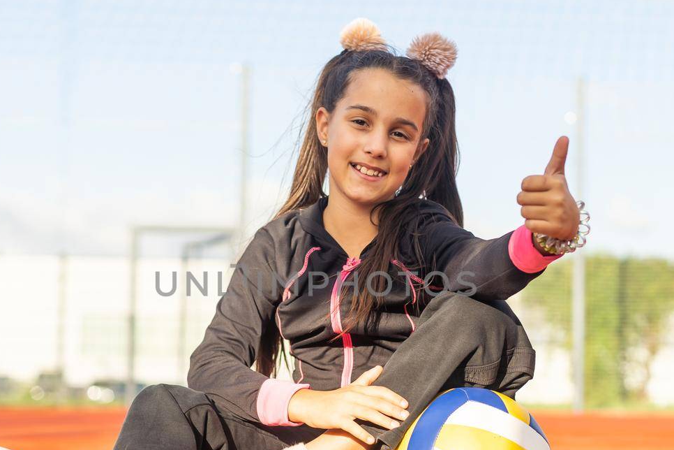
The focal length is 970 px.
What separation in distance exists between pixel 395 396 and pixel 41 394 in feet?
32.1

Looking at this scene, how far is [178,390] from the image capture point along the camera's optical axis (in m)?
2.09

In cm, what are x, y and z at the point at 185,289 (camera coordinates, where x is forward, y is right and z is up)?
(1137, -178, -76)

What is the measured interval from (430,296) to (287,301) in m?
0.35

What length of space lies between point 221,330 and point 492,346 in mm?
683

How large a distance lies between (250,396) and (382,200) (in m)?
0.70

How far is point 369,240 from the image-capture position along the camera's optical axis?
8.44 ft

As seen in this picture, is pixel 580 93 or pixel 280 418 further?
pixel 580 93

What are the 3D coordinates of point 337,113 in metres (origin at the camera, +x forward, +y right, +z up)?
(2.70, 0.00, 0.31)

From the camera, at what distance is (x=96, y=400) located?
1125 centimetres

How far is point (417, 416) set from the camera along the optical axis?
2.06m

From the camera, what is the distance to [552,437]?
7045 millimetres

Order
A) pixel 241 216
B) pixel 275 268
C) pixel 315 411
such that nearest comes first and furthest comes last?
pixel 315 411 → pixel 275 268 → pixel 241 216

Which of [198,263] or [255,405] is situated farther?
[198,263]

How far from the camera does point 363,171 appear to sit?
256cm

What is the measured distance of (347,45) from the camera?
287 cm

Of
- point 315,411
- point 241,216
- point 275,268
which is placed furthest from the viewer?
point 241,216

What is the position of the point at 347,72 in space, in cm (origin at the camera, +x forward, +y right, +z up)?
(272, 3, 42)

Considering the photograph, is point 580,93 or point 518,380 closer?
point 518,380

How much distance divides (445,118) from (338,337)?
74cm

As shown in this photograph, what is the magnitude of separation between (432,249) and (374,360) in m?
0.31

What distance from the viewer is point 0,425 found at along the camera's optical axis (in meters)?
8.04

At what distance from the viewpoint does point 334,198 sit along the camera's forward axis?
2657 millimetres
